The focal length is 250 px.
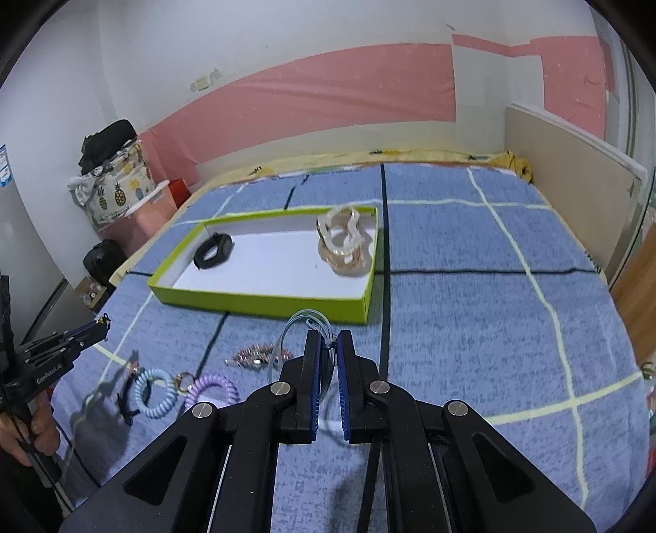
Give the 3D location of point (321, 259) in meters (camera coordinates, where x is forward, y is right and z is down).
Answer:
(0.287, -0.005, -0.018)

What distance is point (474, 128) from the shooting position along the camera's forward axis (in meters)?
1.005

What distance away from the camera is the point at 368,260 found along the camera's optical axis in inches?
10.68

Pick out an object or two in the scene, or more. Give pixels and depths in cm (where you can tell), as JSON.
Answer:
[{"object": "lime-green tray", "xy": [261, 302], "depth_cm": 22.3}, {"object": "black wristband", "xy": [214, 250]}, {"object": "beige board", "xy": [574, 164]}, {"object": "purple coil tie", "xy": [214, 389]}, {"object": "pink sequin clip", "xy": [255, 354], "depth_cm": 20.4}, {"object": "light blue coil tie", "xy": [154, 391]}]

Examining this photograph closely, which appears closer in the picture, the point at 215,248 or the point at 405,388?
the point at 405,388

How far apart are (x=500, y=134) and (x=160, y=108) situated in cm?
221.0

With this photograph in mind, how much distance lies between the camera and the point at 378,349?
0.193 m

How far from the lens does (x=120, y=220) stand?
1.070 metres

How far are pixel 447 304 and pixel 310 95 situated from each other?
1.370 meters

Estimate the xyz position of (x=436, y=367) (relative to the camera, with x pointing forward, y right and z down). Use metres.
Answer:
(0.170, 0.084, 0.070)

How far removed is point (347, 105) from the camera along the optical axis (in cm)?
112.8

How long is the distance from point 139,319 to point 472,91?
154.1cm

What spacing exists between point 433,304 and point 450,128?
1311mm

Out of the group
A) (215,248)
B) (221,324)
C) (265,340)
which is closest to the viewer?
(265,340)

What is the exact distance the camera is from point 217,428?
59 mm

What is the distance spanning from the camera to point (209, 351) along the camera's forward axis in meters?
0.218

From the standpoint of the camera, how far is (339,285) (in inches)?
9.91

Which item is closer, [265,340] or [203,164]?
[265,340]
